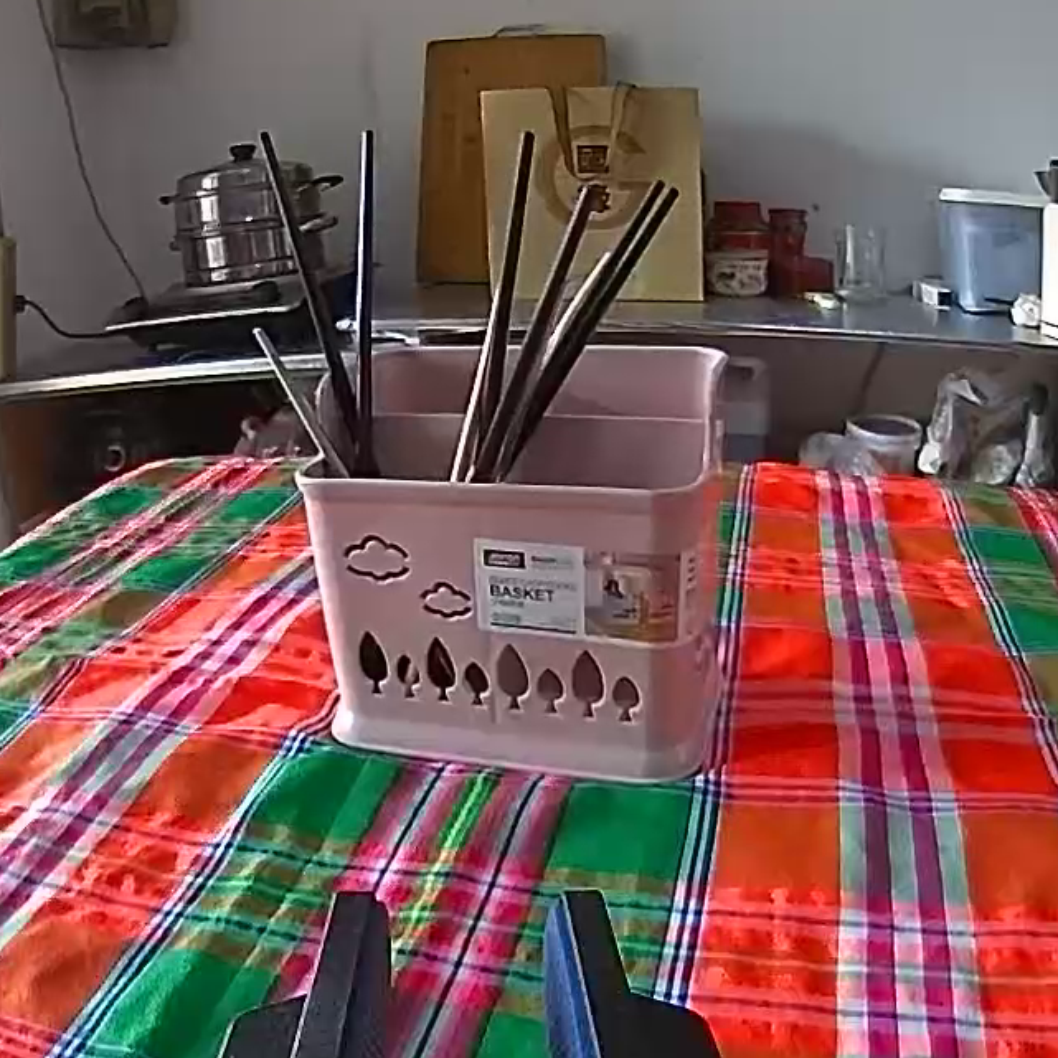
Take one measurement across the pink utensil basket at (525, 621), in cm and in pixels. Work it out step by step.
Real size ~ 14.5 cm
Edge pixels: (314, 556), (715, 564)
Size in the image = sqrt((715 - 314)**2 + (564 - 556)**2) = 401 px
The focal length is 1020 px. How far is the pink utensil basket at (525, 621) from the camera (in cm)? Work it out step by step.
Depth = focal length * real size / size in the image = 1020 * 14.5 / 401 = 36.9 cm
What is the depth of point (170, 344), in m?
1.43
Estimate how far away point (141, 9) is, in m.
1.53
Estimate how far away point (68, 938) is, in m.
0.30
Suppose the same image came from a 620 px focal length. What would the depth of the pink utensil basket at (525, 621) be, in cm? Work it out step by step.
Depth = focal length * real size / size in the image = 620 * 14.5 / 401 = 22.4 cm
